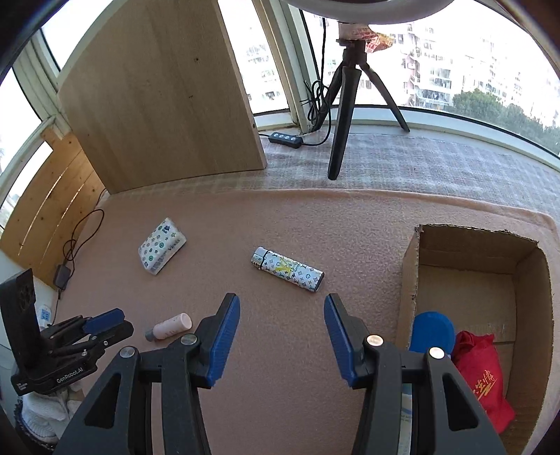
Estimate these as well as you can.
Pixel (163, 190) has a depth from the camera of 0.400 metres.
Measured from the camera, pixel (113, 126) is 0.312 metres away.
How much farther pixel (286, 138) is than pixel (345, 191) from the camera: 0.089 metres.
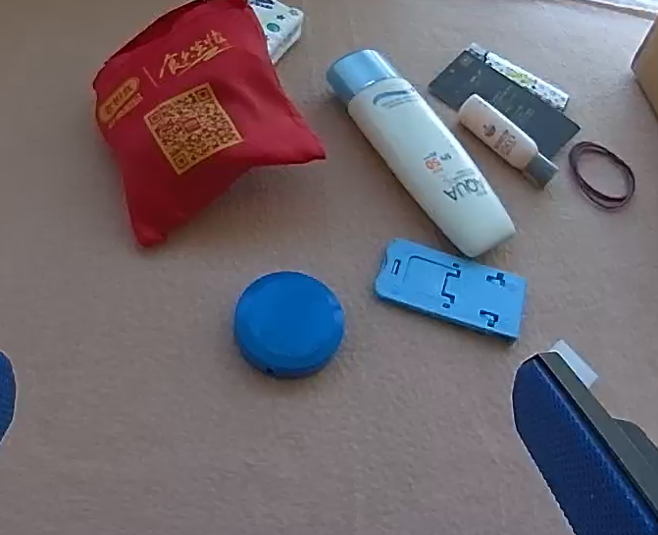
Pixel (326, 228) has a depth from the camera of 0.314 metres.
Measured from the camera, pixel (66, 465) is 0.229 metres away.
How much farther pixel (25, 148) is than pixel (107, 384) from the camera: 0.055 metres.
